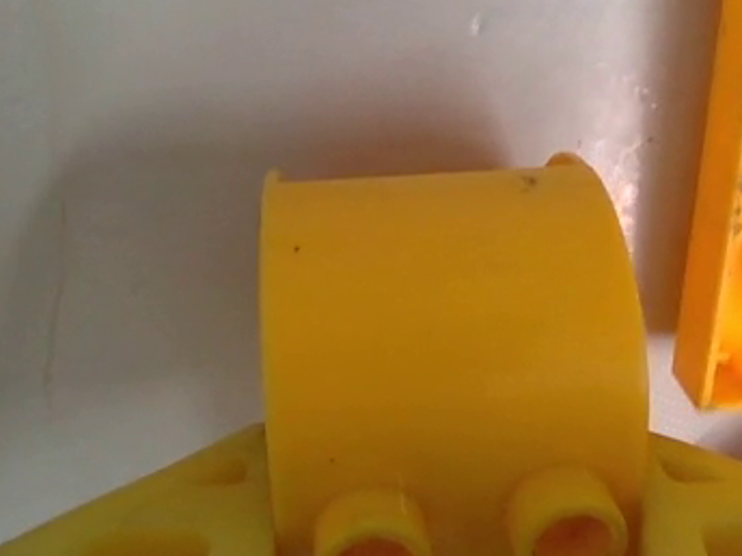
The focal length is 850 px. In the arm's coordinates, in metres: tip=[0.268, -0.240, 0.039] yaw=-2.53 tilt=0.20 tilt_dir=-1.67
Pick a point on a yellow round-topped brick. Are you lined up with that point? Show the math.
Yellow round-topped brick: at (447, 317)
Where the gripper would land: (461, 480)
Gap right in the picture ≈ -0.003 m
Gap up in the picture ≈ 0.029 m
Picture right, in the arm's axes = (cos(yaw), sin(yaw)) = (cos(-2.53), sin(-2.53)) = (-0.819, -0.574)
Picture up, in the arm's axes = (-sin(yaw), cos(yaw)) = (0.574, -0.819)
Move = gap right × picture right + gap up × picture up = -0.003 × (-0.819, -0.574) + 0.029 × (0.574, -0.819) = (0.019, -0.022) m
New position = tip + move = (0.268, -0.240) + (0.019, -0.022) = (0.287, -0.262) m
Distance to move = √(0.019² + (-0.022)²) = 0.029 m
Lined up (within 0.02 m)? 0.029 ≥ 0.02, so no
